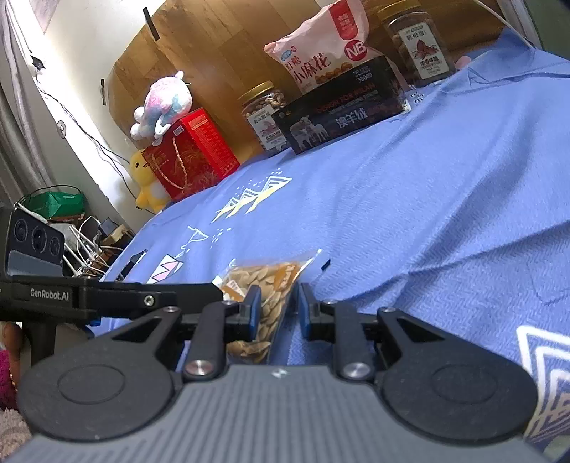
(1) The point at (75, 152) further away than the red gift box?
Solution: Yes
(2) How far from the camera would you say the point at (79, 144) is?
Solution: 77.4 centimeters
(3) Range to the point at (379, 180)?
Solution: 20.9 centimeters
